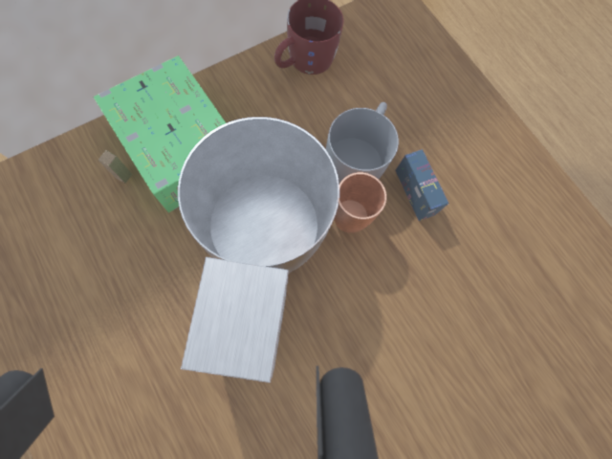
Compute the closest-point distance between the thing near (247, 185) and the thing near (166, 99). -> 0.2 inches
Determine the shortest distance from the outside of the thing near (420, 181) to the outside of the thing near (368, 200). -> 2.3 inches
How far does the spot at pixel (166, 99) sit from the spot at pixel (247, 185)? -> 5.7 inches
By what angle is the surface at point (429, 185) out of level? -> 0 deg
